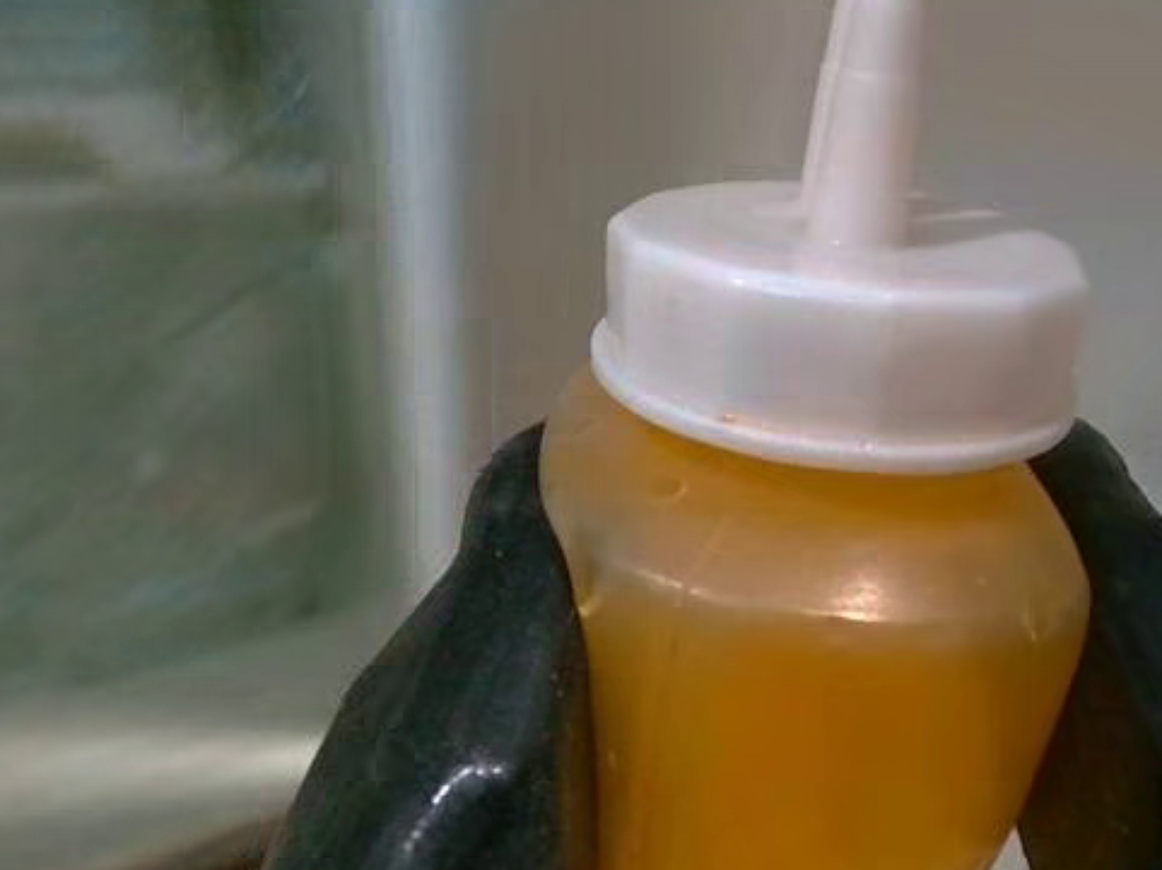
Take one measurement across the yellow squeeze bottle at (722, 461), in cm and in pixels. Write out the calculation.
Actual size: about 3.4 cm
Opposite edges: (543, 461), (1023, 461)
Size in pixels = 1023 - 543 = 480 px
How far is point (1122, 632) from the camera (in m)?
0.063
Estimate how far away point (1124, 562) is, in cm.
6.7
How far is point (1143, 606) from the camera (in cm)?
6.3
